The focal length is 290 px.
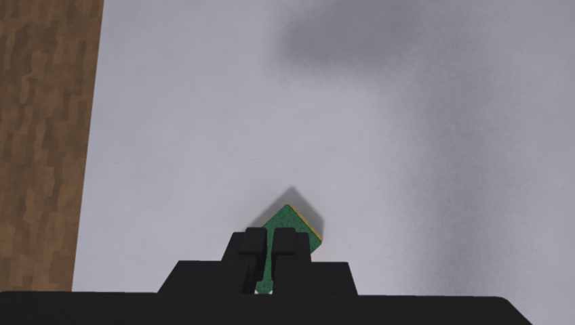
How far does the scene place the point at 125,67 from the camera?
1.489 ft

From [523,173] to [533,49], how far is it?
156mm

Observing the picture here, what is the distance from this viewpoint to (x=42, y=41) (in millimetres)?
1470

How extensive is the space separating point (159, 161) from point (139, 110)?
0.283 ft

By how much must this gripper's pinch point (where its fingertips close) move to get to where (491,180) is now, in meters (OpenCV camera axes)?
(0.247, -0.013, 0.217)

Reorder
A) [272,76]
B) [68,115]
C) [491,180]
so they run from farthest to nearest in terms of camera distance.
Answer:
[68,115], [272,76], [491,180]

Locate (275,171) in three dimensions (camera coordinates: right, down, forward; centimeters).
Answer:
(-1.6, 1.2, 39.0)

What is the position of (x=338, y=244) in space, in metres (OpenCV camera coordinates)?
(0.062, 0.101, 0.363)

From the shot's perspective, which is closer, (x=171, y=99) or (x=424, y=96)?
(x=424, y=96)

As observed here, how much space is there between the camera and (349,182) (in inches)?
14.66

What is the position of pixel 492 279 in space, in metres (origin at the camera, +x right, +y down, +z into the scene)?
(0.230, 0.132, 0.330)

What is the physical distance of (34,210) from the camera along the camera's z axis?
1325 millimetres

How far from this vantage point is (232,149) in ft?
1.327

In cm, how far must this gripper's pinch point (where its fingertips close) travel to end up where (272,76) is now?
32.3

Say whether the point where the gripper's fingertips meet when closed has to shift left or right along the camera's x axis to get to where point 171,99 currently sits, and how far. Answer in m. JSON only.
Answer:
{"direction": "left", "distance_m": 0.163}

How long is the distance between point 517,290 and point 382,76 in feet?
0.954

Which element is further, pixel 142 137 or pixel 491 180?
pixel 142 137

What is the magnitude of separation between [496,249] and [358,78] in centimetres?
26.1

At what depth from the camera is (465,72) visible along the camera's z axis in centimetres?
37.0

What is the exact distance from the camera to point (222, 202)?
0.395 m

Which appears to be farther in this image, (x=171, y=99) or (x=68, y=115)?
(x=68, y=115)

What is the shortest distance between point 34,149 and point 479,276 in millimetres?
1755

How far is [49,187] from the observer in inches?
52.40

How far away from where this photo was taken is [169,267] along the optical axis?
0.393 metres

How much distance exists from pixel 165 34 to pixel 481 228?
1.655 feet

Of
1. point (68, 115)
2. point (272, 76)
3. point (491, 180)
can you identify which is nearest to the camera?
point (491, 180)
